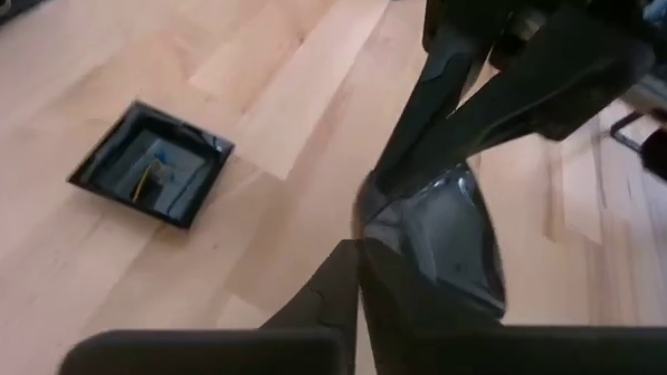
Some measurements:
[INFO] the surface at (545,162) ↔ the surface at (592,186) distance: 0.059 meters.
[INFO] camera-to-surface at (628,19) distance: 0.111 meters.
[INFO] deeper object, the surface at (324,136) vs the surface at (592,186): The surface at (592,186).
